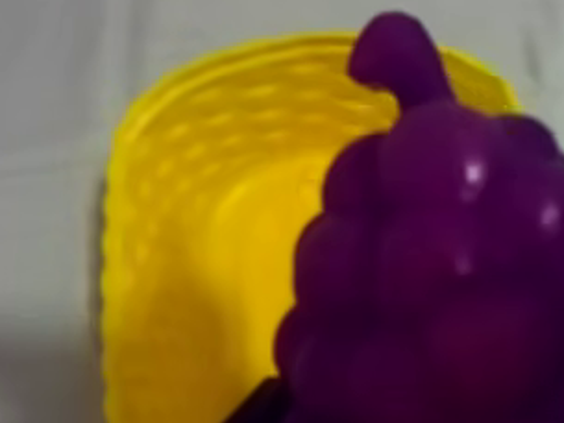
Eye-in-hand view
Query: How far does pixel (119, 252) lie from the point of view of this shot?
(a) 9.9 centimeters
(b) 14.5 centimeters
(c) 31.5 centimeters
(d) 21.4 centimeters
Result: (c) 31.5 centimeters
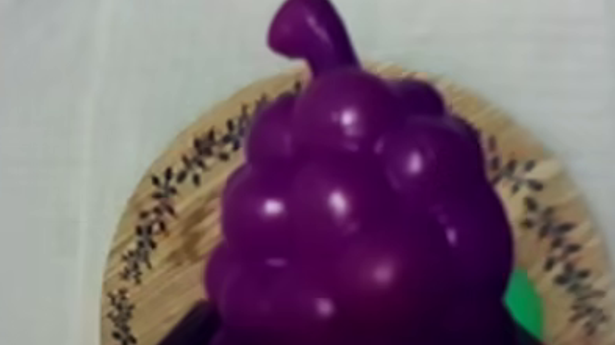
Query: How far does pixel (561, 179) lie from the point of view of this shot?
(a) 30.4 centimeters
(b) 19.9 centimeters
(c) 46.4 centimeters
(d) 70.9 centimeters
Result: (a) 30.4 centimeters
